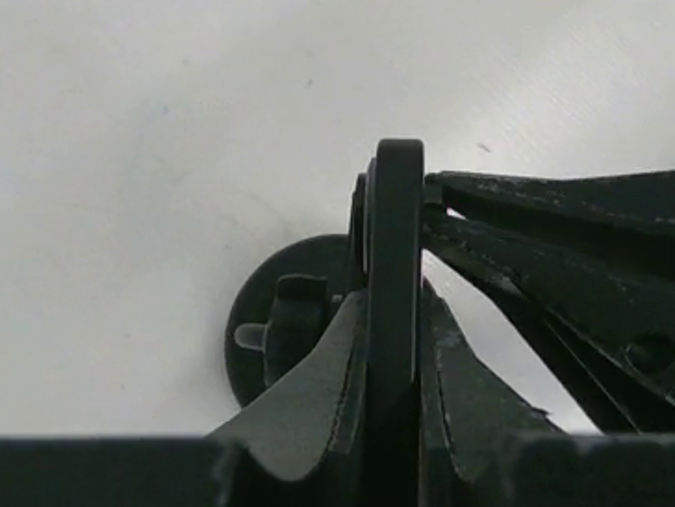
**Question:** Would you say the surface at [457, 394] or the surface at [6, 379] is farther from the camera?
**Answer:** The surface at [6, 379]

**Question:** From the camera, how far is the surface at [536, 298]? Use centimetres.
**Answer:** 15.1 cm

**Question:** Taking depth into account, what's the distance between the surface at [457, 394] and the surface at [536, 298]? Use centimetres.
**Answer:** 6.6 cm

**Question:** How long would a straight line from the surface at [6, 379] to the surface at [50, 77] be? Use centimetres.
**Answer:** 15.4 cm

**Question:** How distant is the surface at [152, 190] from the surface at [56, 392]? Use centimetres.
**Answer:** 11.0 cm

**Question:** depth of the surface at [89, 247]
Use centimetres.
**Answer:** 37.9 cm

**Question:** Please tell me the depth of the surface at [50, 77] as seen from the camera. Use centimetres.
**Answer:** 38.7 cm

